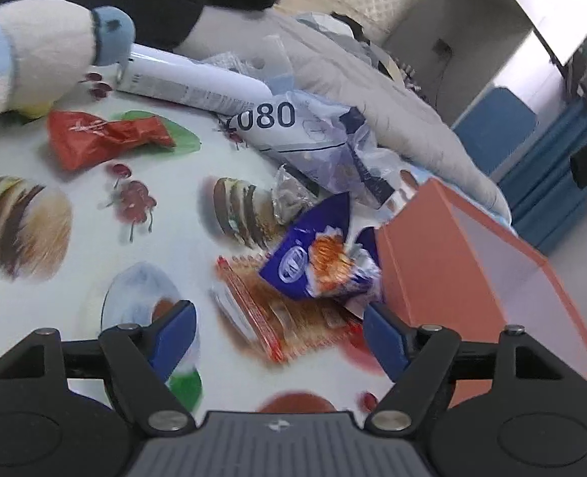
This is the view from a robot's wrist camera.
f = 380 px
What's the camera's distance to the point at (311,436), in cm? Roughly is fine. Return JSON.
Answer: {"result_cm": 6}
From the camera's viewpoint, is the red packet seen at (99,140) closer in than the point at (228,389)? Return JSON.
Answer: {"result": false}
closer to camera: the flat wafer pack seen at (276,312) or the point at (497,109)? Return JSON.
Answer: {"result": "flat wafer pack seen at (276,312)"}
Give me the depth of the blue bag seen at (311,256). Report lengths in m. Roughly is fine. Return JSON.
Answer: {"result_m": 0.30}
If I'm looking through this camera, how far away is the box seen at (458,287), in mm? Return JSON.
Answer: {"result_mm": 312}
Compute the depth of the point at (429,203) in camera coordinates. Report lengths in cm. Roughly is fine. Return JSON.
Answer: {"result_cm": 40}
